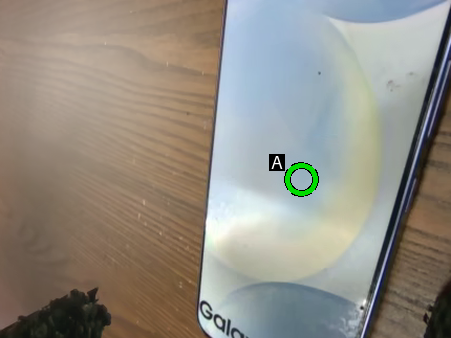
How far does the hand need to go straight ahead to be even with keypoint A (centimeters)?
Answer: 3.0 cm
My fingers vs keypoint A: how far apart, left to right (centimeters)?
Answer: Right 1.1 cm
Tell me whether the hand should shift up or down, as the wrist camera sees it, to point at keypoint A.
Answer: Up
